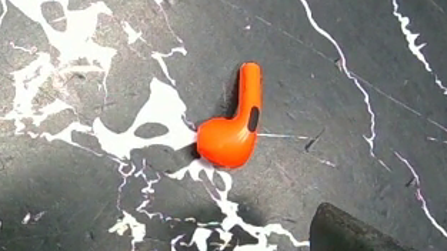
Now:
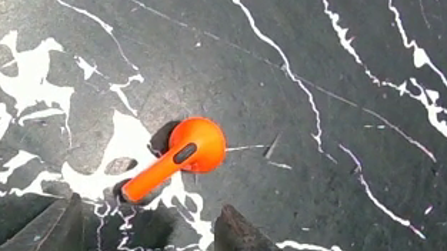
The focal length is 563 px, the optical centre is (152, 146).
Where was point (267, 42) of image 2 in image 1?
[324, 35]
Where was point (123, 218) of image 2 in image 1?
[146, 182]
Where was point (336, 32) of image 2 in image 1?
[404, 35]
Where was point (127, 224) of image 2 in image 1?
[150, 188]
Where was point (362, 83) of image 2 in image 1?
[429, 92]
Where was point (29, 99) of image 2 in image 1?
[72, 53]
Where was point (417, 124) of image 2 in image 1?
out of view
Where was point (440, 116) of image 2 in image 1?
out of view
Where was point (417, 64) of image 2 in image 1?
out of view
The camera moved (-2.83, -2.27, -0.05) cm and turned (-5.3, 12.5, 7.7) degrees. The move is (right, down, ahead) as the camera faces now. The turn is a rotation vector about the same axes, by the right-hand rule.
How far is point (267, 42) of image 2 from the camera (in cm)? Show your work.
Same point in image 1: (324, 35)
Lens distortion: small
With the camera's turn undone = (324, 35) rotated by (5.3, -12.5, -7.7) degrees = (180, -29)
Shift in x = 180 - 267 = -87 px
Pixels from centre = 180 - 152 = 28 px
Depth = (focal length × move right - pixels from centre × move ahead) / shift = (563 × (-2.83) - 28 × (-0.05)) / (-87) = (-1593.29 - (-1.4)) / (-87) = -1591.89 / (-87) = 18.3 cm
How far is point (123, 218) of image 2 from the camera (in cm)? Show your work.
Same point in image 1: (146, 182)
Lens distortion: small
With the camera's turn undone = (146, 182) rotated by (5.3, -12.5, -7.7) degrees = (23, 139)
Shift in x = 23 - 123 = -100 px
Pixels from centre = 23 - 152 = -129 px
Depth = (focal length × move right - pixels from centre × move ahead) / shift = (563 × (-2.83) - (-129) × (-0.05)) / (-100) = (-1593.29 - 6.45) / (-100) = -1599.74 / (-100) = 16.0 cm
